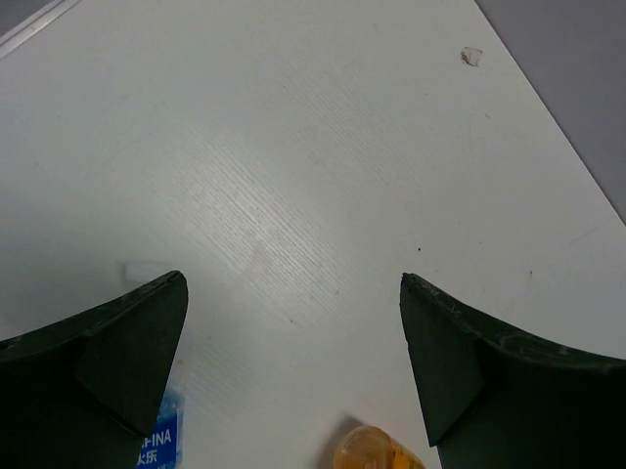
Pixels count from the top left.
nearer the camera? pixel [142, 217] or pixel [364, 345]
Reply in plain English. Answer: Looking at pixel [142, 217] and pixel [364, 345], the camera sits closer to pixel [142, 217].
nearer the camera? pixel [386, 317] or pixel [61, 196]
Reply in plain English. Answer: Looking at pixel [386, 317] and pixel [61, 196], the camera sits closer to pixel [61, 196].
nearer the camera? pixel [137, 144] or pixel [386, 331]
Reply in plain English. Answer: Looking at pixel [137, 144] and pixel [386, 331], the camera sits closer to pixel [137, 144].
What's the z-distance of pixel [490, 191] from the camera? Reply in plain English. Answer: Pixel [490, 191] sits 17.2 inches from the camera.
